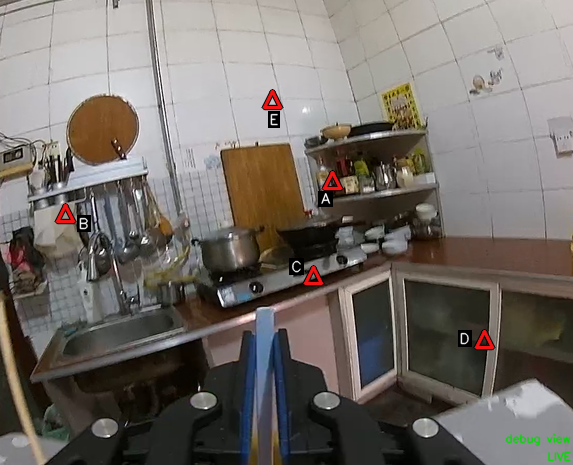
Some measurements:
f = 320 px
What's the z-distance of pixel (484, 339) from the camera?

roughly 1.07 metres

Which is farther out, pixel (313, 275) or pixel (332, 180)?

pixel (332, 180)

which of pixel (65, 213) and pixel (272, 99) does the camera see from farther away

pixel (272, 99)

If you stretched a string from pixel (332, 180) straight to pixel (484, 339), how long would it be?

roughly 1.22 metres

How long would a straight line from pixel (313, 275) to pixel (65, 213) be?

roughly 1.10 metres

